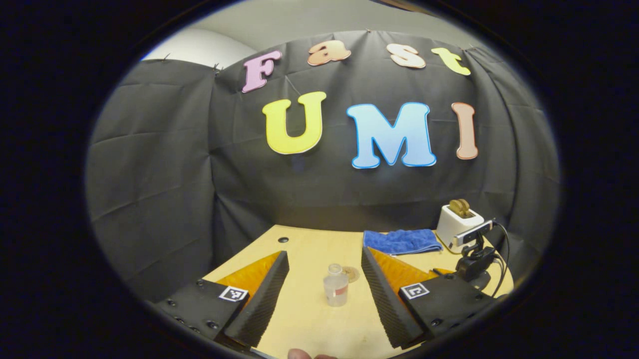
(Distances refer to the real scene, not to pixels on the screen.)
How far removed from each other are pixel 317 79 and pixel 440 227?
1027 mm

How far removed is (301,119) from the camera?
28.27 inches

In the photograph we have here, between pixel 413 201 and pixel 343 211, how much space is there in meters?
0.341

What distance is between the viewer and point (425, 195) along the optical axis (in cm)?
63.0

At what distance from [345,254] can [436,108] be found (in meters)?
0.863

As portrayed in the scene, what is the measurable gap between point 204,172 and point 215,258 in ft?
2.293

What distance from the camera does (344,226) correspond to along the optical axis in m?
0.773

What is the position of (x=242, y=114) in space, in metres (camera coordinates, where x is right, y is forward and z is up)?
(-0.467, 0.796, 0.470)

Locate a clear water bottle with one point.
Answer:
(336,290)

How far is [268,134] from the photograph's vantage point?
0.758 metres

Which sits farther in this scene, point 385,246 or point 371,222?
point 371,222

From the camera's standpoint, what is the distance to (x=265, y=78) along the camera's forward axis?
0.741 meters

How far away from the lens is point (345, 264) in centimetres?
55.0

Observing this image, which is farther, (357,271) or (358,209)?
(358,209)

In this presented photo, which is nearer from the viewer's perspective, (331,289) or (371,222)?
(331,289)

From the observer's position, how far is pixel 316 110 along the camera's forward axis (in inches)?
26.69

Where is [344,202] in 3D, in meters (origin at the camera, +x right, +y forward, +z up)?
(0.113, 0.740, -0.104)

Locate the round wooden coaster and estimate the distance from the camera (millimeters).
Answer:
(351, 273), 492 millimeters

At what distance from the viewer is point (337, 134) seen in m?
0.679
